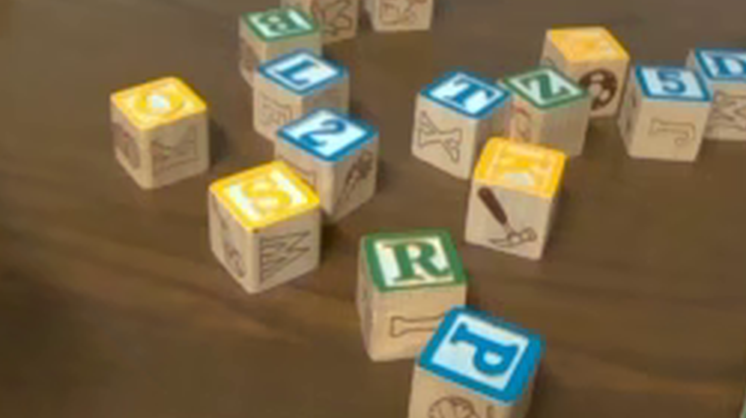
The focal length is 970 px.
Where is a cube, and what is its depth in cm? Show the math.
Location: (475, 362)
Edges: (419, 365), (527, 408)
Size in the image = √((527 - 419)² + (408 - 365)²) = 116 px
Real size ≈ 3.2 cm
Depth = focal length × real size / size in the image = 970 × 3.2 / 116 = 26.8 cm
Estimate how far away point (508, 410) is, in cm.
26.8
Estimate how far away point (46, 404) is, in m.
0.297
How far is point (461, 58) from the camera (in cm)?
49.3
